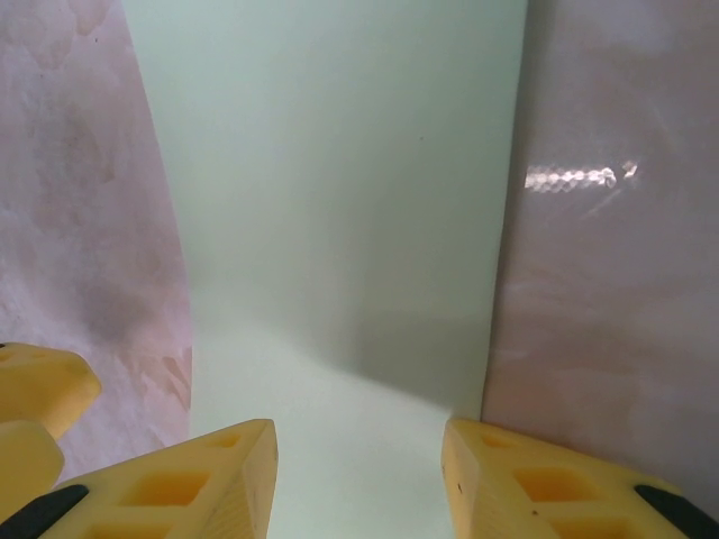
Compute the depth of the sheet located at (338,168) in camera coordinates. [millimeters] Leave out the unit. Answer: 92
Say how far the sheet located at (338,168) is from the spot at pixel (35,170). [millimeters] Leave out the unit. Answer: 159
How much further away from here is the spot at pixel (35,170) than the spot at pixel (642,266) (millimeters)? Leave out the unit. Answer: 116
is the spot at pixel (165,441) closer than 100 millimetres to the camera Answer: no
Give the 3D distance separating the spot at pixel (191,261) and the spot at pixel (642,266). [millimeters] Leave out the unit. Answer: 113
